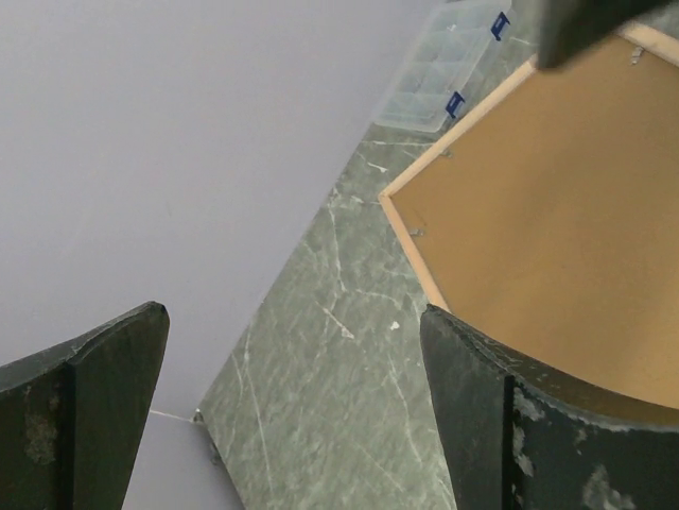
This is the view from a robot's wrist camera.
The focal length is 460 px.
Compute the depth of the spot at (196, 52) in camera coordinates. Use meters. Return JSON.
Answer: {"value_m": 0.591}
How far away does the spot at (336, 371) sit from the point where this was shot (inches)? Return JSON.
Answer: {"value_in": 23.6}
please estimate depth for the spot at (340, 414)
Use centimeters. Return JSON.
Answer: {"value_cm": 56.6}
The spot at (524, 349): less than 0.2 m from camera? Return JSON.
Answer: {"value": false}
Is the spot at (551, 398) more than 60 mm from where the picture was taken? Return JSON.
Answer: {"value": true}
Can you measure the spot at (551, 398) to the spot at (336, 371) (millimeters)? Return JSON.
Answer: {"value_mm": 540}
